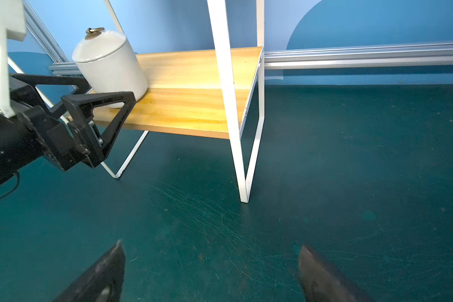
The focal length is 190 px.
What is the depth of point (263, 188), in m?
0.356
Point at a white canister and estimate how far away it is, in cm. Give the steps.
Location: (103, 55)
Edge pixels: (87, 81), (133, 51)
Size in pixels = √((133 - 87)² + (81 - 51)²) = 55 px
Actual size ≈ 7.4 cm
Distance from the camera = focal length × actual size / size in pixels = 190 × 7.4 / 55 = 25.6 cm
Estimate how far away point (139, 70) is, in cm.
29.7
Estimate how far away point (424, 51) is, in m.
0.374
